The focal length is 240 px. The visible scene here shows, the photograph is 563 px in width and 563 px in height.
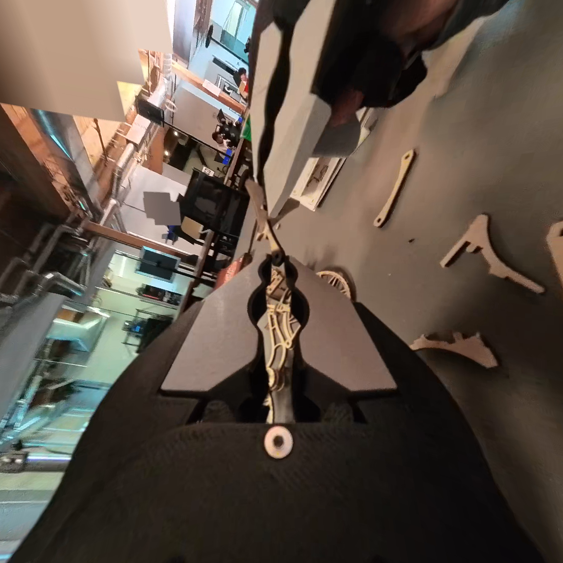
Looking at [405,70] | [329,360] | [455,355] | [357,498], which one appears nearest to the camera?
[357,498]

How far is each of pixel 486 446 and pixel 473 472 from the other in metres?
0.055

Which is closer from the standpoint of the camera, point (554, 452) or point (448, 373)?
point (554, 452)

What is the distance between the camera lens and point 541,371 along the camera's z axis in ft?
0.263

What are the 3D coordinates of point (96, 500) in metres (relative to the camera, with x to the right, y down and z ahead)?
(-0.034, 0.040, 0.043)

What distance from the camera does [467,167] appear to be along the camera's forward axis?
12.8 centimetres

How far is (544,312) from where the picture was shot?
0.276 feet

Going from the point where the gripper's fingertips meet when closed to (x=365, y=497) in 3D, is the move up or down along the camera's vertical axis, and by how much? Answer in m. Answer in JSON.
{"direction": "down", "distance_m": 0.054}

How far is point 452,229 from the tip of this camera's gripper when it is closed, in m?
0.095

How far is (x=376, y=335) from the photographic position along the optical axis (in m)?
0.081

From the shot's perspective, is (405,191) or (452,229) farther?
(405,191)

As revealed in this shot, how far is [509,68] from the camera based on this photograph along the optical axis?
0.409 ft

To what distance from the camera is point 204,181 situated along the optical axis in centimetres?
207.8

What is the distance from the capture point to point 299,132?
117mm

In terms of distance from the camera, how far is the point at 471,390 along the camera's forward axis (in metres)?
0.096

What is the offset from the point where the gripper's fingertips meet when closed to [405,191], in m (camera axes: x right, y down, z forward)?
(0.086, -0.048, 0.011)

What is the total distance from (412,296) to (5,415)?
5.618 metres

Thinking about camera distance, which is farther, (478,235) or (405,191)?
(405,191)

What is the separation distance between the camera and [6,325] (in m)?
3.594

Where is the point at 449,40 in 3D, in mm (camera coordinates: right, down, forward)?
(123, -175, 172)

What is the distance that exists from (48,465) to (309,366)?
0.754 metres

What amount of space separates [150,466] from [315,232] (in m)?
0.246

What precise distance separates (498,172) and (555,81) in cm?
4.1

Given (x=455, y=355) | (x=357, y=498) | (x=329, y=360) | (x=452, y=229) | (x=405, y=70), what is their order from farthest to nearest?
1. (x=405, y=70)
2. (x=452, y=229)
3. (x=455, y=355)
4. (x=329, y=360)
5. (x=357, y=498)

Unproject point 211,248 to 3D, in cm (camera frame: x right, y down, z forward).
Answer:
(-69.8, -32.9, 235.6)

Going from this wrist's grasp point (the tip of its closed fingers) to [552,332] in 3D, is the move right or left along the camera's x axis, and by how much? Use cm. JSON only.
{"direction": "right", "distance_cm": 9.3}

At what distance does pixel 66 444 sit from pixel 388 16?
689.5cm
